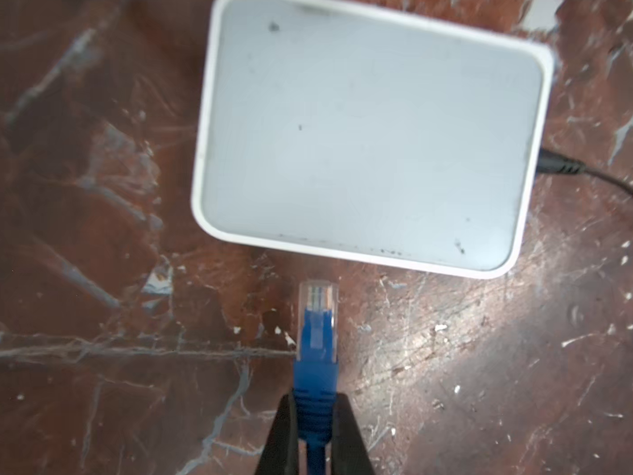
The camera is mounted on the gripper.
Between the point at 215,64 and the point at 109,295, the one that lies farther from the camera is the point at 109,295.
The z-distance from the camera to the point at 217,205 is 89 millimetres.
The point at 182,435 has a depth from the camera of 117 millimetres.
